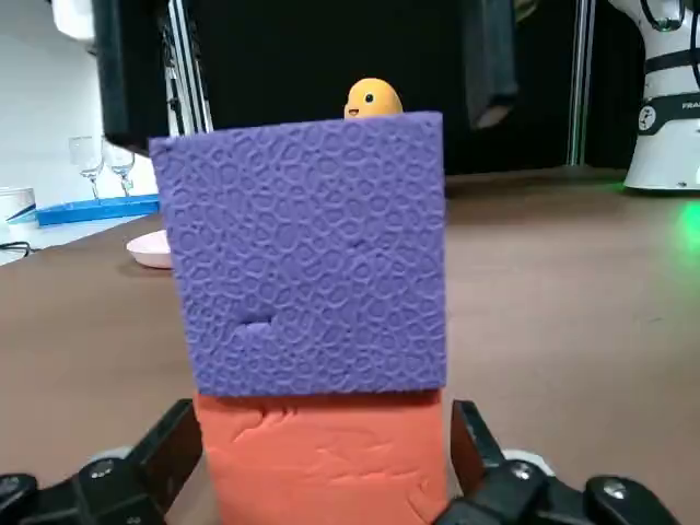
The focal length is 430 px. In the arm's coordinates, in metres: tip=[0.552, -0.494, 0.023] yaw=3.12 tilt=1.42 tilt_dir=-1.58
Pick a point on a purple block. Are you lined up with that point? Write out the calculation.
Purple block: pixel (307, 252)
Where the gripper would land if it went straight down: (336, 463)
Gap right in the image: about 0.006 m, after correcting for the viewing angle (in raw pixels, the point is left of the landing spot)
Gap up in the image: about -0.046 m, after correcting for the viewing angle (in raw pixels, the point is above the landing spot)
Image right, in the arm's axes = (cos(yaw), sin(yaw)) = (cos(3.12), sin(3.12)) = (-1.000, 0.022)
Image up, in the arm's axes = (-sin(yaw), cos(yaw)) = (-0.022, -1.000)
Move = gap right * image right + gap up * image up = 0.006 * (-1.000, 0.022) + (-0.046) * (-0.022, -1.000) = (-0.005, 0.046) m
Target = tip + move = (0.552, -0.494) + (-0.005, 0.046) = (0.547, -0.448) m
Distance to move = sqrt((-0.005)^2 + 0.046^2) = 0.046 m
Lined up (within 0.02 m)? 0.046 >= 0.02, so no
